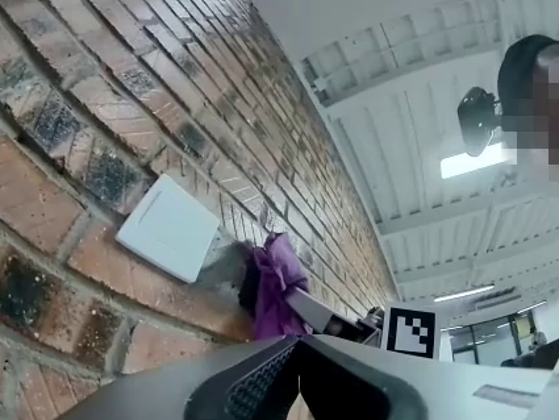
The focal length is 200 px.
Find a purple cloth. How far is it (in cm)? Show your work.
Position in the image: (276, 260)
Edges: (259, 286), (308, 286)
Size in pixels = 308 − 259 = 49 px
True size ≈ 6.7 cm
Depth = focal length × true size ÷ size in pixels = 200 × 6.7 ÷ 49 = 27.3 cm
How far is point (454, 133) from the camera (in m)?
1.240
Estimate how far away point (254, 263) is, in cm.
29.5
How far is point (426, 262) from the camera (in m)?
2.537
